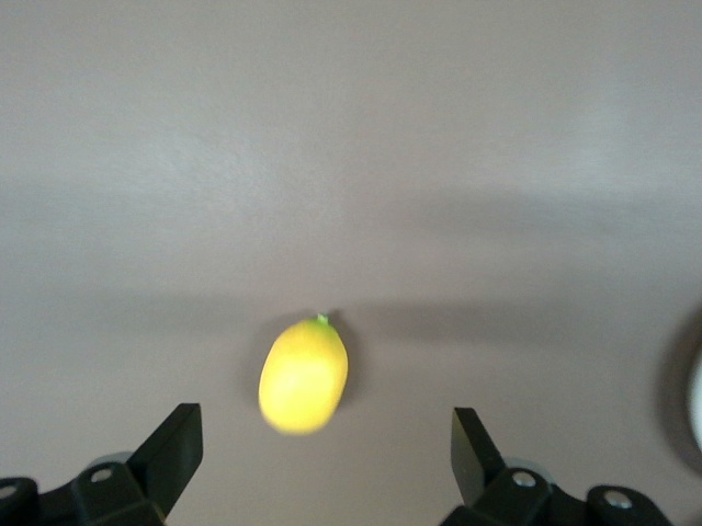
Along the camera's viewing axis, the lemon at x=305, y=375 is 30.1 cm out.
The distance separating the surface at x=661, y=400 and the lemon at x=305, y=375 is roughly 30.2 cm.
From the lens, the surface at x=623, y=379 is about 35.4 cm away.
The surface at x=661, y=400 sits 35.6 cm from the camera.
